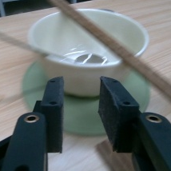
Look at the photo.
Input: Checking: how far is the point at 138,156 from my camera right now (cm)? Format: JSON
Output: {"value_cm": 7.6}
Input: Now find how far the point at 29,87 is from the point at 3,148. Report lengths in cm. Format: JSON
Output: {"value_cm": 25.6}
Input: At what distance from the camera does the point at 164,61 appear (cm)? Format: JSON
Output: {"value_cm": 40.8}
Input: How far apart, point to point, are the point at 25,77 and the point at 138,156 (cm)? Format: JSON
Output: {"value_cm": 29.0}
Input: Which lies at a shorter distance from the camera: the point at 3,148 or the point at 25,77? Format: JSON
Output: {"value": "point at 3,148"}
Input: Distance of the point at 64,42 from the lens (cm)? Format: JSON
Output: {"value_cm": 36.7}
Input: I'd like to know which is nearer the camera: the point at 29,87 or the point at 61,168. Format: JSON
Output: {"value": "point at 61,168"}
